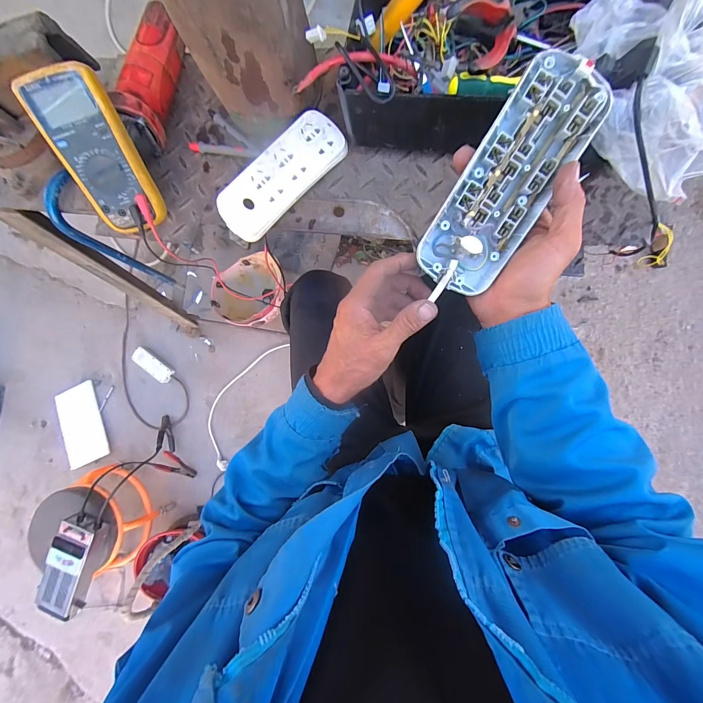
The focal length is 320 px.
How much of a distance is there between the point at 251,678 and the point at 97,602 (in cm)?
168.0

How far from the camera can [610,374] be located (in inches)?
39.57

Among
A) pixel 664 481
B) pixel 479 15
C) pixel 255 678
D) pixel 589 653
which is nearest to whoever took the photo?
pixel 255 678

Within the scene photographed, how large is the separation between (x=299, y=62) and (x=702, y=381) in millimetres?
1351

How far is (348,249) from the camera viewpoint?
1.188 meters

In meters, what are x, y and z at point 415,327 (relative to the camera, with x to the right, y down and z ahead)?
(0.059, -0.022, 0.297)

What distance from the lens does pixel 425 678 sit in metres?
0.173

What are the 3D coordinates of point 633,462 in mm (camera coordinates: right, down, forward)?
(240, 94, 275)

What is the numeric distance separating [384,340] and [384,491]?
17.2 centimetres

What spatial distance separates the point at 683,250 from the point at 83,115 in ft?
4.995

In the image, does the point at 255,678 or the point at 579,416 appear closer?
the point at 255,678

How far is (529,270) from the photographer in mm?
274

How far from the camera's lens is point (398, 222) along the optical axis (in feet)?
1.374

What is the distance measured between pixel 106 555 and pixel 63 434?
570mm

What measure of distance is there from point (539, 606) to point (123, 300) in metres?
1.555

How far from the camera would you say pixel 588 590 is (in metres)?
0.224

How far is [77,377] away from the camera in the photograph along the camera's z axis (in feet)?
4.565

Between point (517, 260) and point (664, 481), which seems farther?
point (664, 481)

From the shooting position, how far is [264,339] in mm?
1179

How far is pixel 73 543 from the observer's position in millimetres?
934

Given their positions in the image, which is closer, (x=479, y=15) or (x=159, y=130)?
(x=479, y=15)

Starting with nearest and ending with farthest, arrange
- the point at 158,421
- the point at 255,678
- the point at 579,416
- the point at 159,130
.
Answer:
the point at 255,678, the point at 579,416, the point at 159,130, the point at 158,421

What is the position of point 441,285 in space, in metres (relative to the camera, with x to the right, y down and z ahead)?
(0.086, -0.062, 0.307)
